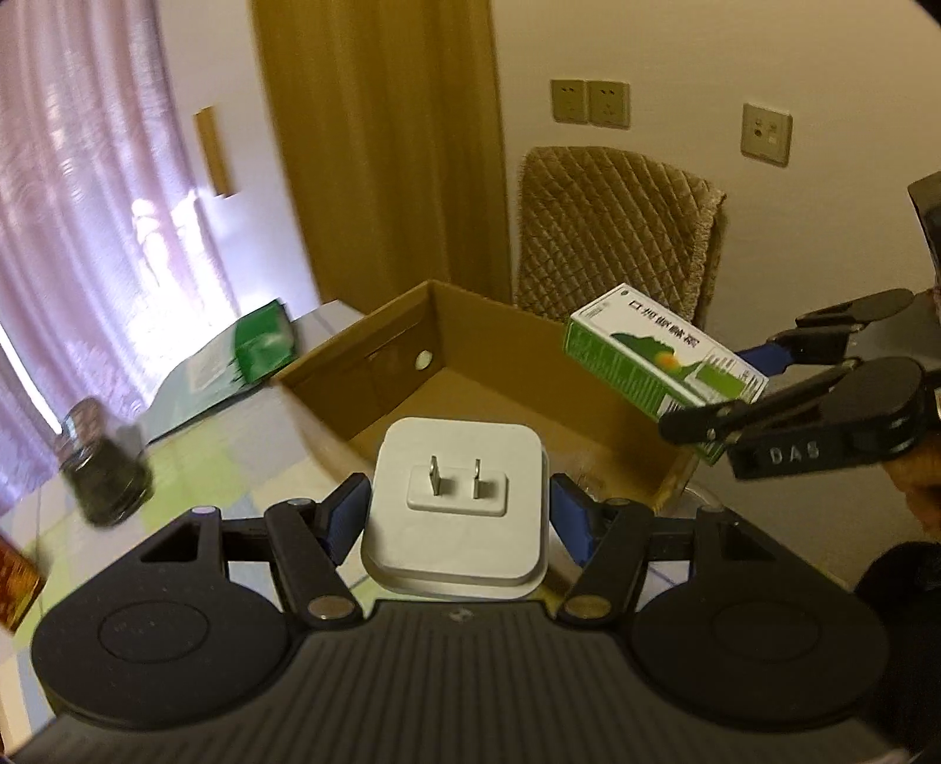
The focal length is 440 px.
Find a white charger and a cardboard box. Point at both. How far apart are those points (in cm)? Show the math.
White charger: at (457, 518), depth ~ 12.7 cm
Cardboard box: at (377, 365), depth ~ 47.1 cm
Gap across the image ~ 10.5 cm
Depth gap = 47.1 - 12.7 = 34.4 cm
Distance = sqrt(gap across the image**2 + depth gap**2) = sqrt(10.5**2 + 34.4**2) = 36.0 cm
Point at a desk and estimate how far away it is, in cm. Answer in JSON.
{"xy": [194, 471], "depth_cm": 46.6}
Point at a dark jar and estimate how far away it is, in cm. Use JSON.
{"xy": [103, 465], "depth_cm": 39.1}
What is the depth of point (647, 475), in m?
0.404
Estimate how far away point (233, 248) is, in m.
1.097
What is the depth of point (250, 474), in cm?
45.8
